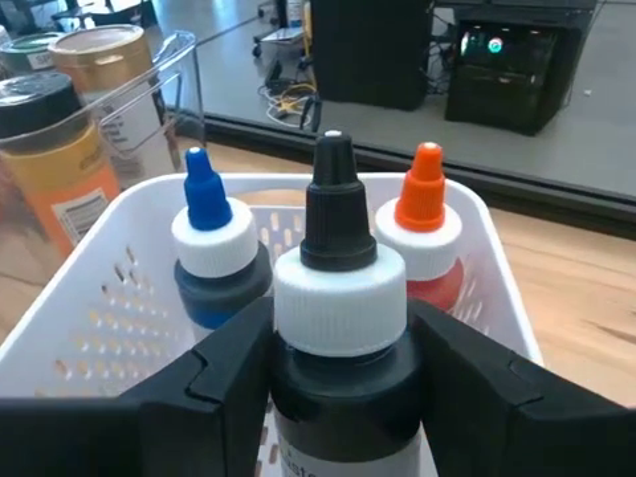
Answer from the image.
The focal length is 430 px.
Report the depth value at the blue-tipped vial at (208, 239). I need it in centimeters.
Somewhere near 13.4 cm.
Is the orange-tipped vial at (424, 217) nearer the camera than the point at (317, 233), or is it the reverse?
The point at (317, 233), it seems.
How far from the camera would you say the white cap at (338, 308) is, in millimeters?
Close to 79 mm.
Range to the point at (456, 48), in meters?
About 2.068 m from the camera.
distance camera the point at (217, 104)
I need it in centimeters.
Depth: 245.3 cm.
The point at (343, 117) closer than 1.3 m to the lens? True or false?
false
